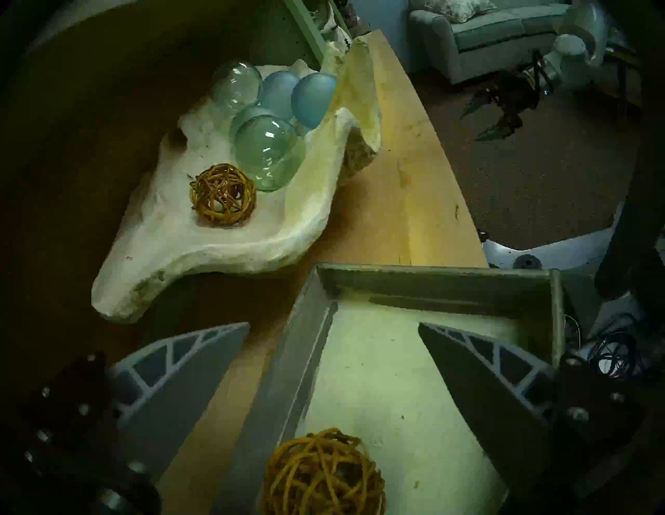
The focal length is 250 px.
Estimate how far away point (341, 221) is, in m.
0.36
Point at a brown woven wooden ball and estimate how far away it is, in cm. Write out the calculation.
Location: (222, 194)
Edges: (198, 174), (248, 217)
Apparent size = √((248 - 198)² + (217 - 174)²) = 66 px
Actual size ≈ 7.8 cm
Depth = focal length × actual size / apparent size = 250 × 7.8 / 66 = 29.5 cm
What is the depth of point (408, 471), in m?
0.16
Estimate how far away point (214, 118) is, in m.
0.43
